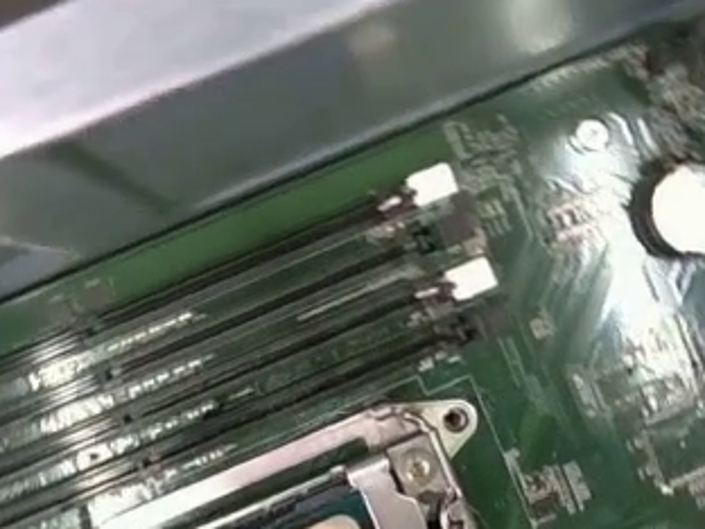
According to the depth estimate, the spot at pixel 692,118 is 205mm from the camera.
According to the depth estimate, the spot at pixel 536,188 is 202mm from the camera.
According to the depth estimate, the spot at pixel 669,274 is 204mm from the camera.
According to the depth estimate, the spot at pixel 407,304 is 196mm from the camera.
